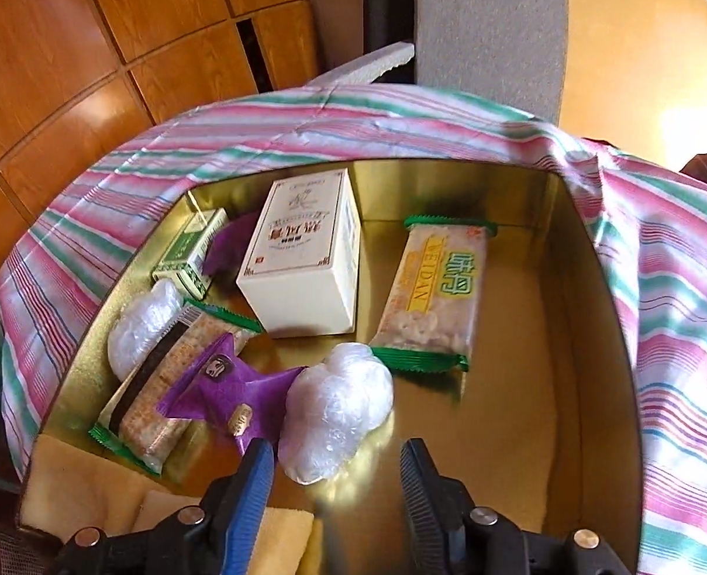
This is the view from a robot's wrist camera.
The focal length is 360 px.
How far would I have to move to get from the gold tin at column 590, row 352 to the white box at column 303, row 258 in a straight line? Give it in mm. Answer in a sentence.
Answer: The gold tin at column 590, row 352 and the white box at column 303, row 258 are 149mm apart.
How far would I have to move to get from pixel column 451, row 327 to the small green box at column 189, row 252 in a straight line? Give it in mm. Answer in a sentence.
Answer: Pixel column 451, row 327 and the small green box at column 189, row 252 are 182mm apart.
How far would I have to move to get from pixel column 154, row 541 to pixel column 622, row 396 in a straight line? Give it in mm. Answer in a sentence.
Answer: Pixel column 154, row 541 and pixel column 622, row 396 are 161mm apart.
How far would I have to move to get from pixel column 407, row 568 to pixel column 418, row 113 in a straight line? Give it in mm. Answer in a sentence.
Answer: Pixel column 407, row 568 and pixel column 418, row 113 are 428mm apart.
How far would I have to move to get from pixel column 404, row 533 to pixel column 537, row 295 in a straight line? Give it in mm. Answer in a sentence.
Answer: Pixel column 404, row 533 and pixel column 537, row 295 are 155mm apart.
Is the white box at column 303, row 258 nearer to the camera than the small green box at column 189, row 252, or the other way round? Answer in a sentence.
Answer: Weighing the small green box at column 189, row 252 against the white box at column 303, row 258 for camera distance, the nearer is the white box.
